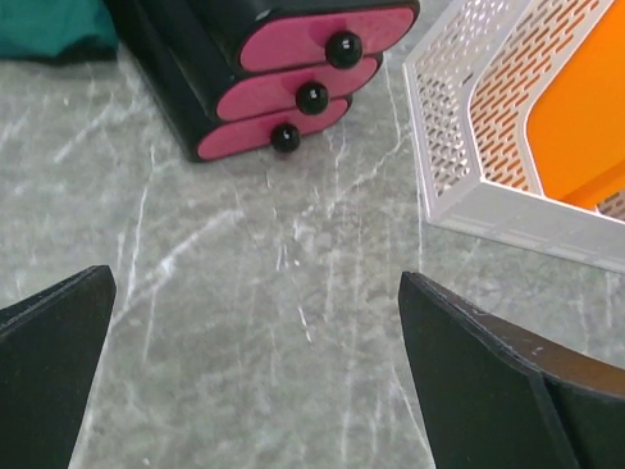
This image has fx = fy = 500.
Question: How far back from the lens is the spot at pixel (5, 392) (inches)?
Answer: It's about 3.5 inches away.

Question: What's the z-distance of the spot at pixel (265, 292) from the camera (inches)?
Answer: It's roughly 17.3 inches from the lens.

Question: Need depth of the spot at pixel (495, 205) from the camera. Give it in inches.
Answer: Depth: 21.2 inches.

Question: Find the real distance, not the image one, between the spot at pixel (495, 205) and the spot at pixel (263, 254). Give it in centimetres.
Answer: About 25.4 centimetres.

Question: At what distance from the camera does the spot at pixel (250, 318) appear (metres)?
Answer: It's roughly 0.423 metres from the lens.

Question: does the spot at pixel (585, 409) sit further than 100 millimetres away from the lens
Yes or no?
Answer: no

